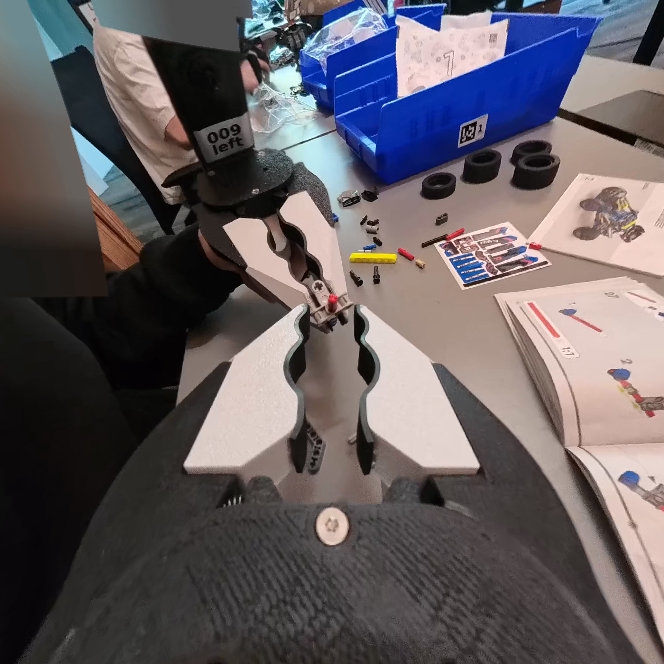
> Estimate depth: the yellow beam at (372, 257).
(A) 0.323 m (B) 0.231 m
(A) 0.323 m
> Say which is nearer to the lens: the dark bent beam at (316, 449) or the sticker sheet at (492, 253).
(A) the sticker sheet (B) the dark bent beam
(B) the dark bent beam
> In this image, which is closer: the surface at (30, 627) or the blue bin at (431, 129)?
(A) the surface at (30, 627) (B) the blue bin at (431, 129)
(A) the surface at (30, 627)
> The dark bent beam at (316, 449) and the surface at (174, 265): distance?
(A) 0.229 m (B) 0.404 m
(A) 0.229 m
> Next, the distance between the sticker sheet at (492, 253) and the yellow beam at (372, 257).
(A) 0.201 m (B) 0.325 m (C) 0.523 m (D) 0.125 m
(D) 0.125 m
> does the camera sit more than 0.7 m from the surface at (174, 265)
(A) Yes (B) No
(B) No
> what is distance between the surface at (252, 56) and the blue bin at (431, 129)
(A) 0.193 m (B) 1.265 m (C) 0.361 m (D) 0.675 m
(D) 0.675 m
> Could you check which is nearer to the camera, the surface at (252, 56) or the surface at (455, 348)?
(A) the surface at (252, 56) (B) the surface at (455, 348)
(B) the surface at (455, 348)
